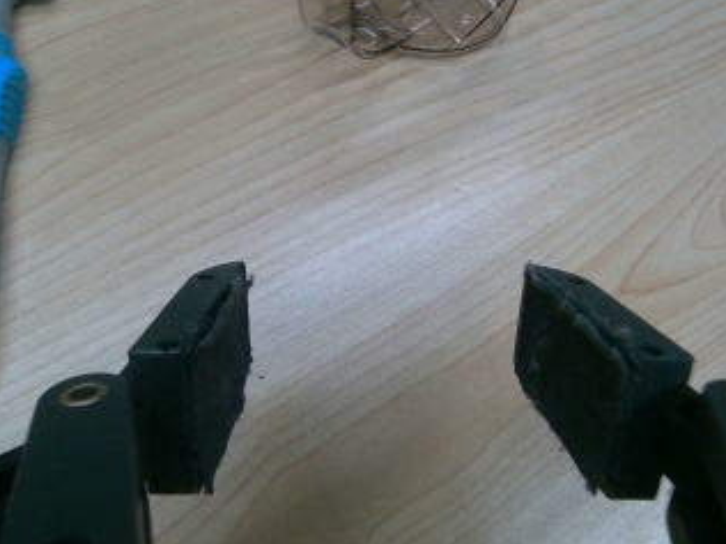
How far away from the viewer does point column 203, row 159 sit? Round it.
about 0.15 m
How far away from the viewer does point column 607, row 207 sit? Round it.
about 0.16 m
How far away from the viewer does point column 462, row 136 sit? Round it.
about 0.17 m
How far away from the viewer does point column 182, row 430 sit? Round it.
about 0.07 m
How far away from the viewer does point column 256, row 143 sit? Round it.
about 0.16 m
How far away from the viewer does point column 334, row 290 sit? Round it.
about 0.14 m
